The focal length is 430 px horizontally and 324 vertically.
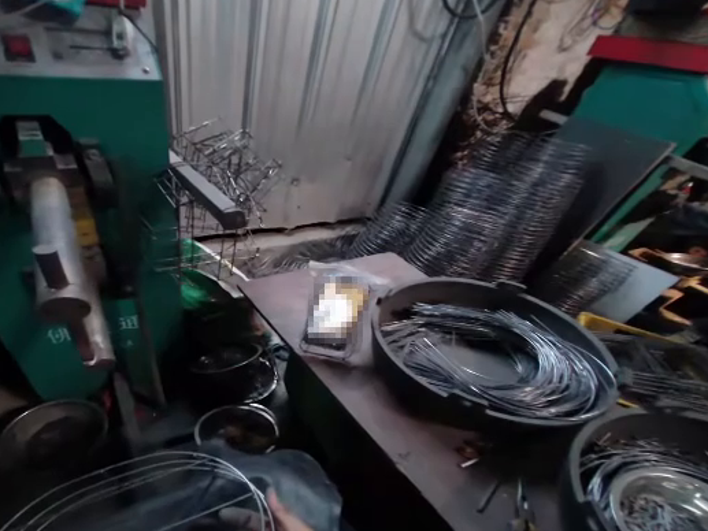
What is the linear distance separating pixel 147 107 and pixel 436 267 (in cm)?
98.5

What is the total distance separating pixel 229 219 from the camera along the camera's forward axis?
50.9cm

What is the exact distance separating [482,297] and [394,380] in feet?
1.01

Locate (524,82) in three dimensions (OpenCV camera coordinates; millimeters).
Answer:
(766, -1112, 2197)

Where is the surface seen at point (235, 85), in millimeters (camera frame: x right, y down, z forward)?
(-332, -658, 1201)

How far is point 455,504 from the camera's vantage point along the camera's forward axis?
567 mm

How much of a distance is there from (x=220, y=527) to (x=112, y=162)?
24.36 inches

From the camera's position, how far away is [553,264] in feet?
5.76

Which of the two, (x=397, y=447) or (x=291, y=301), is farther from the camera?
(x=291, y=301)

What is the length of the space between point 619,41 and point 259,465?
5.710 ft

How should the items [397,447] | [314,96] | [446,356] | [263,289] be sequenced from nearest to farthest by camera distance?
[397,447] < [446,356] < [263,289] < [314,96]

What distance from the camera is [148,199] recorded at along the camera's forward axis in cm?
65.9

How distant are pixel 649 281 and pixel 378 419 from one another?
1.43 meters

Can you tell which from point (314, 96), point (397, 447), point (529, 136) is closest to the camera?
point (397, 447)

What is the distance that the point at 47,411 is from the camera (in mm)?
943

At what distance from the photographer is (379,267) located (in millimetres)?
1038

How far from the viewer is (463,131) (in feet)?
7.35

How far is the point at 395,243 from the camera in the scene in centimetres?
142.9

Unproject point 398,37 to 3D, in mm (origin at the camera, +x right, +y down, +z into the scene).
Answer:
(122, -900, 1376)

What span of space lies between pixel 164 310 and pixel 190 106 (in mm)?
763

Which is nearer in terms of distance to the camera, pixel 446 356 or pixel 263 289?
pixel 446 356

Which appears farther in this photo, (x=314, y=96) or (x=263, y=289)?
(x=314, y=96)

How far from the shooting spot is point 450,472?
1.985 ft
